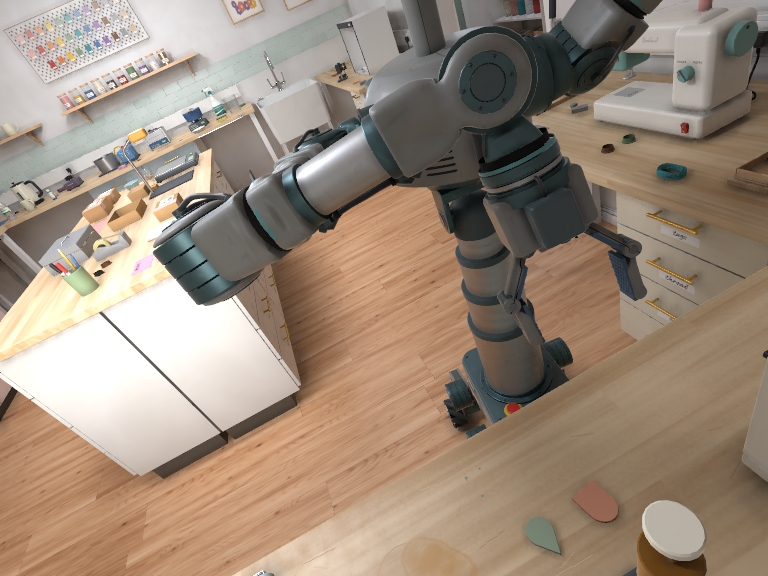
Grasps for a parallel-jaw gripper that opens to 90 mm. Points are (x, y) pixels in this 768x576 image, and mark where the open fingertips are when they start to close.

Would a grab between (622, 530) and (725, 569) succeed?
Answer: Yes

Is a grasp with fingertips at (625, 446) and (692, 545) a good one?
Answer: No

